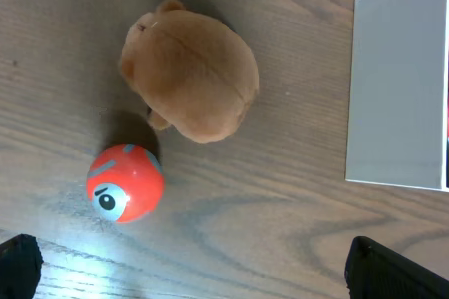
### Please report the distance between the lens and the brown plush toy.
~21.6cm.

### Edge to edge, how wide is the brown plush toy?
~10.1cm.

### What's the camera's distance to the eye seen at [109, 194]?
~22.3cm.

